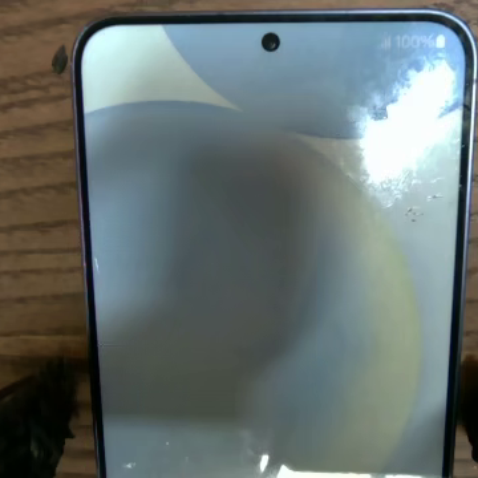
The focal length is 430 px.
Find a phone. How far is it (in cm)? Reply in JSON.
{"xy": [276, 121], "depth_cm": 8.4}
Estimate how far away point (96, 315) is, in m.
0.09
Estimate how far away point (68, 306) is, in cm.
9.6
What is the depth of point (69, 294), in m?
0.10
